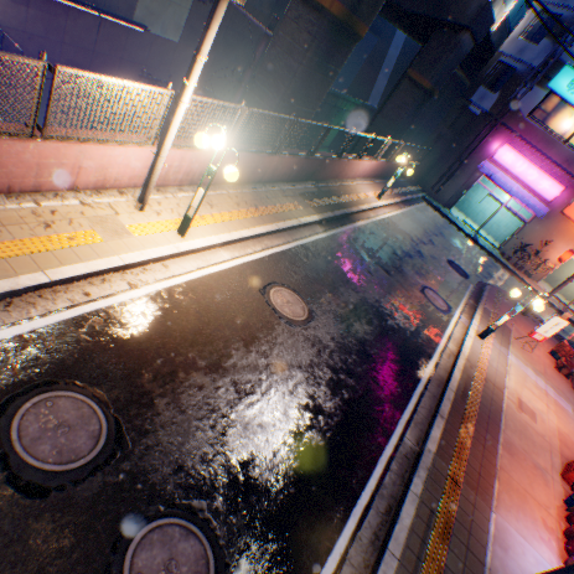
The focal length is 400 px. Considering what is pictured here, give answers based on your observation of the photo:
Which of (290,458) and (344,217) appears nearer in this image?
(290,458)

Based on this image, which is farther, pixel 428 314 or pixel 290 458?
pixel 428 314

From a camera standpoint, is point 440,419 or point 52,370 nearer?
point 52,370

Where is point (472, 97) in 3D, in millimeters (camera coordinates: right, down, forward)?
(12400, -12584, 28650)

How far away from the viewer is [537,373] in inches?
584

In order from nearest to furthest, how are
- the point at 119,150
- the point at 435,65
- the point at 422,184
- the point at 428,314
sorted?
the point at 119,150
the point at 428,314
the point at 435,65
the point at 422,184

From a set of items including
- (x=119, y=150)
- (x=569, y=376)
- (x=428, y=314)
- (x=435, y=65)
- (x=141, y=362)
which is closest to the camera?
(x=141, y=362)

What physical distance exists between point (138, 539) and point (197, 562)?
0.74 m

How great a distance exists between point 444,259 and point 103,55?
18540 millimetres

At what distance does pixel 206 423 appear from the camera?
18.8ft

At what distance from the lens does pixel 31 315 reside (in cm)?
541

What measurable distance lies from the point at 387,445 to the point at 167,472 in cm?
451

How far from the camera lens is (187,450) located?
524 centimetres

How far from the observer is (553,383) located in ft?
49.3

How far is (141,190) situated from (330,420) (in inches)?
234

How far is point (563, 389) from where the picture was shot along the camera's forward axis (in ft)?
49.7

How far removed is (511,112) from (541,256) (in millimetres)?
9257

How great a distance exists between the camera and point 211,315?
756cm

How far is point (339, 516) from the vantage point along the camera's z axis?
19.1 ft

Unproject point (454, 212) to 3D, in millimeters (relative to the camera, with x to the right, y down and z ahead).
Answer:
(12127, -5261, 30326)

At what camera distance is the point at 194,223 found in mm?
9222

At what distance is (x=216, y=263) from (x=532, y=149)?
25.2 m

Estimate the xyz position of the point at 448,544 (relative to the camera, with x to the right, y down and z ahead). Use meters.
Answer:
(2.63, 4.25, 6.34)
